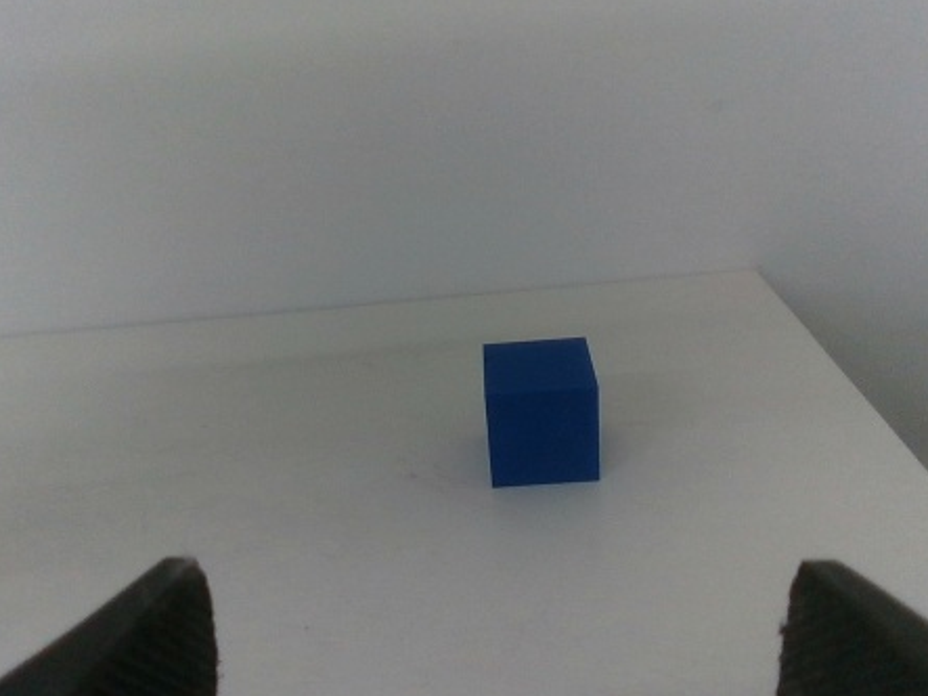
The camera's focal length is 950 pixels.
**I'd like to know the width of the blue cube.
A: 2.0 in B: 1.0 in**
A

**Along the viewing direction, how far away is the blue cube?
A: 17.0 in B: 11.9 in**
A

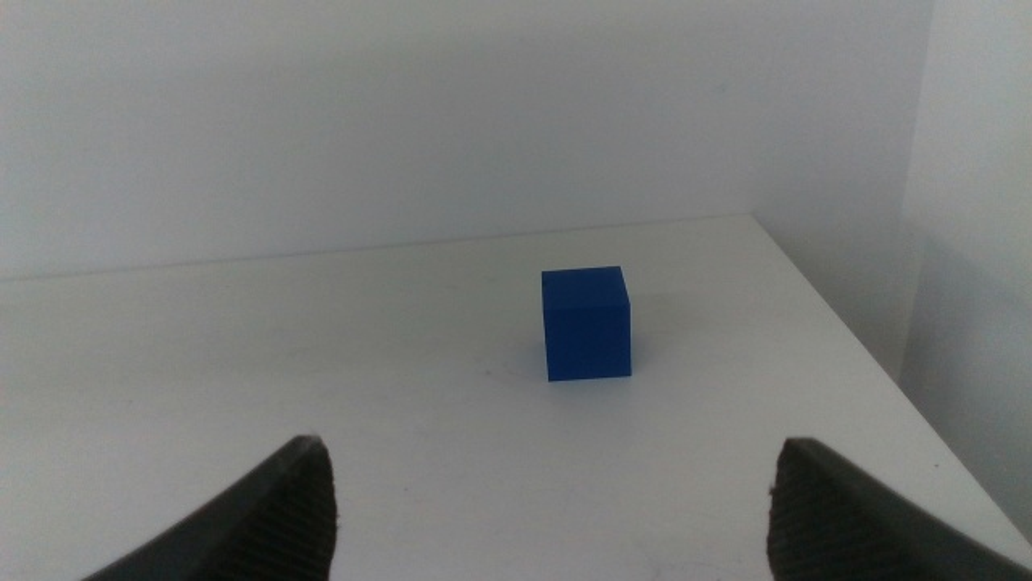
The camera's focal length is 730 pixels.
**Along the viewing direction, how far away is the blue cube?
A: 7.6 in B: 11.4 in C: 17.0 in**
C

